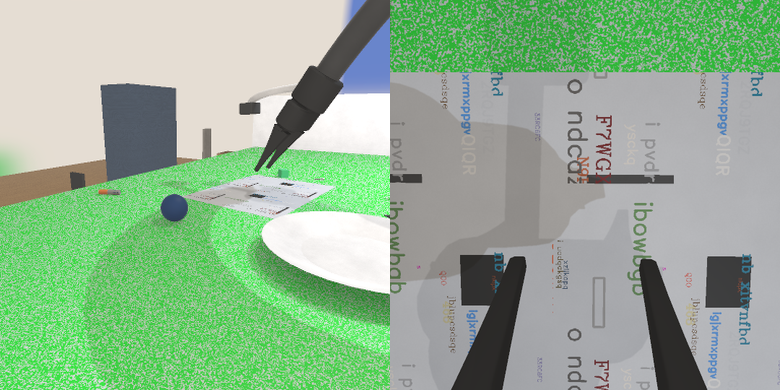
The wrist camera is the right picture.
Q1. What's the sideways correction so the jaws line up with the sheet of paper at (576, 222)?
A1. 0.4cm to the left

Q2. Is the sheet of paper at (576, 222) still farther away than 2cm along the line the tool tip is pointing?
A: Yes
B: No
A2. A

